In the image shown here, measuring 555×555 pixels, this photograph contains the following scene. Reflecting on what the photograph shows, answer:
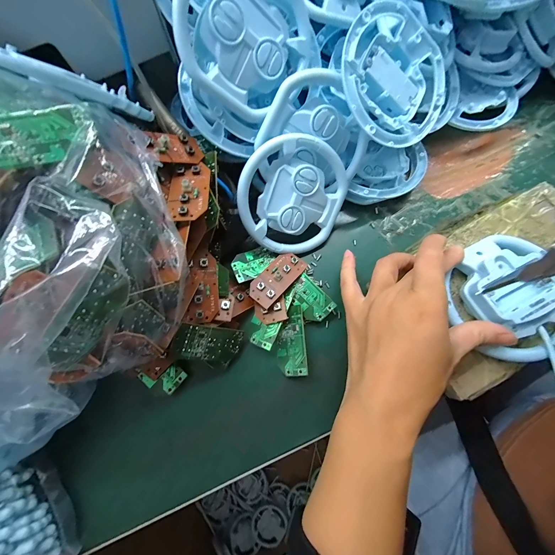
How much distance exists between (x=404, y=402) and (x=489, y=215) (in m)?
0.21

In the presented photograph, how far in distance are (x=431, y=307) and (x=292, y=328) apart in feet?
0.37

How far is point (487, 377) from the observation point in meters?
0.21

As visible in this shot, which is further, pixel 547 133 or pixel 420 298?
pixel 547 133

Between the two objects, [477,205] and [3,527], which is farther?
[477,205]

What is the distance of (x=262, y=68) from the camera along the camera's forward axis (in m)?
0.21

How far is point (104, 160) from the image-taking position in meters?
0.17

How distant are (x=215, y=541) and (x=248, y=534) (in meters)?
0.10

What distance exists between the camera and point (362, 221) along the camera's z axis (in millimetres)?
283

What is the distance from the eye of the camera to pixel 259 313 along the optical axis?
0.806 ft

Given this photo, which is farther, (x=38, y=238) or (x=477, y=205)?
(x=477, y=205)

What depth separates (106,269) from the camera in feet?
0.49

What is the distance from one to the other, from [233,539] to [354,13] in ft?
3.67

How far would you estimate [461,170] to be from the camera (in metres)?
0.30

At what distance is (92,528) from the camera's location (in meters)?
0.21

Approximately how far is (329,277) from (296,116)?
147 mm

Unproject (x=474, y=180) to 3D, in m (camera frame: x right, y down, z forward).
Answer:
(0.220, -0.108, 0.297)

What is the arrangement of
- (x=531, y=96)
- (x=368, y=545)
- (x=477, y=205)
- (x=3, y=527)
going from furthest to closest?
(x=531, y=96)
(x=477, y=205)
(x=3, y=527)
(x=368, y=545)

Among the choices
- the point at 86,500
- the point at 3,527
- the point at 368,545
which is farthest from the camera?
the point at 86,500

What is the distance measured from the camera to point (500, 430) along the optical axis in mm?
300

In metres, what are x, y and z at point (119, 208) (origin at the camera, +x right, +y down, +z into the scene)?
(-0.099, -0.043, 0.166)

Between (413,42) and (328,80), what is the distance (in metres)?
0.09

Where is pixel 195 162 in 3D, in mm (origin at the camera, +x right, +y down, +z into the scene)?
(-66, -93, 213)
